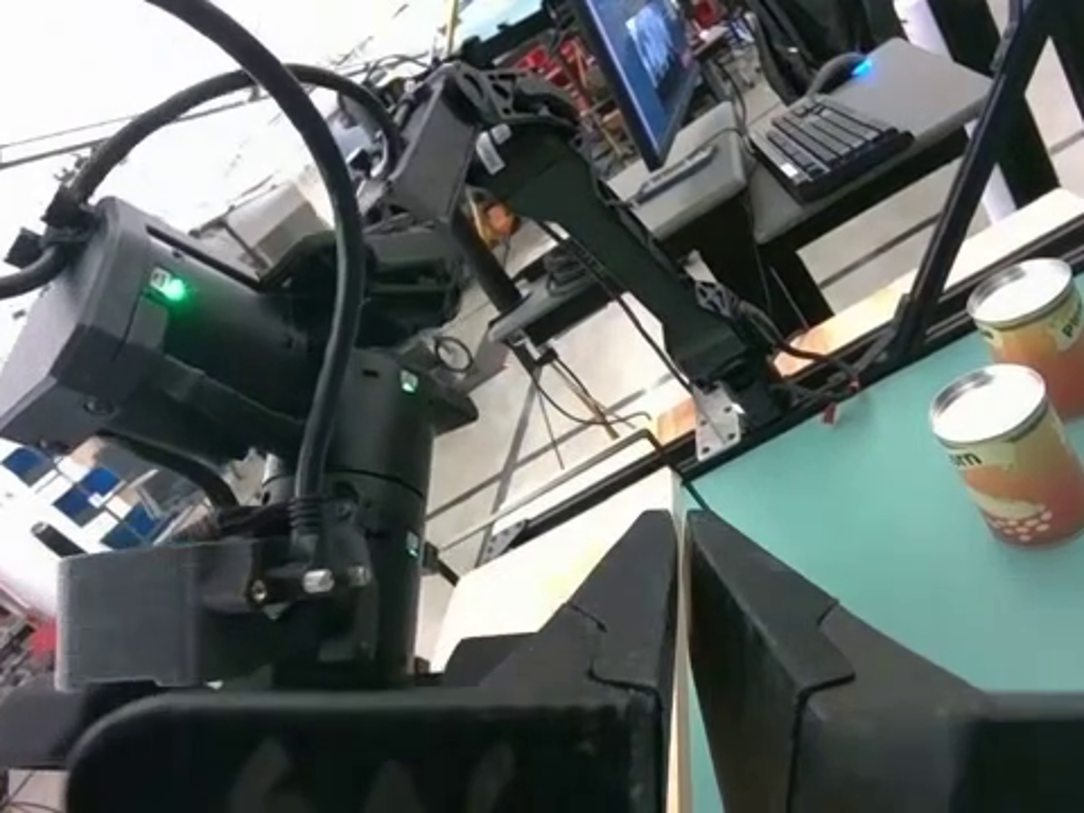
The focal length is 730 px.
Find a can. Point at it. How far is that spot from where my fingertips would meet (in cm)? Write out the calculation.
Where the fingertips would meet: at (679, 541), depth: about 11.0 cm
Can: at (999, 432), depth: about 41.7 cm
Ahead = object depth - fingertip depth = 41.7 - 11.0 = 30.7 cm
Right of the fingertips: about 21.2 cm
Down from the fingertips: about -0.8 cm
Total distance = sqrt(ahead^2 + right^2 + down^2) = sqrt(30.7^2 + 21.2^2 + (-0.8)^2) = 37.3 cm
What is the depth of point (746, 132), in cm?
131.2
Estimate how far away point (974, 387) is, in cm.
45.8
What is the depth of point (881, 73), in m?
1.264
